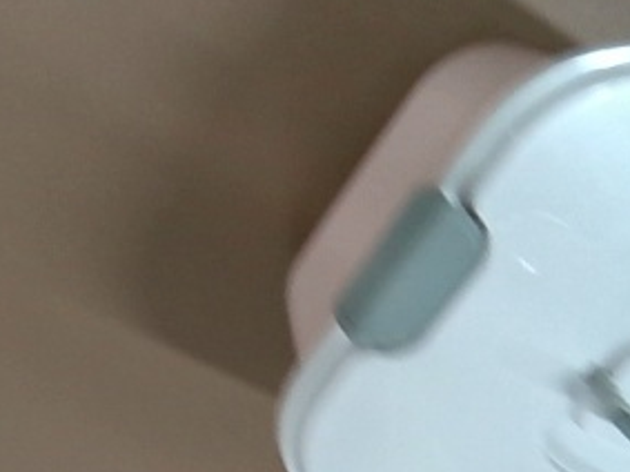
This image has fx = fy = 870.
Input: Checking: how far is the point at 65,85 from my camera right now?
Options: 17 inches | 28 inches | 10 inches
Output: 17 inches
Input: Work out how far the point at 321,132 is from the point at 286,112.
Options: 1 inch | 2 inches | 3 inches
Output: 1 inch
Input: Distance from camera to the point at 321,132: does it exceed 9 inches?
Options: Yes | No
Output: Yes
Input: distance the point at 74,136 and the point at 65,85
Options: 1 inch | 2 inches | 4 inches
Output: 1 inch
Input: Looking at this photo, what's the depth of the point at 299,83?
Options: 18 inches | 81 inches | 49 inches | 30 inches
Output: 18 inches
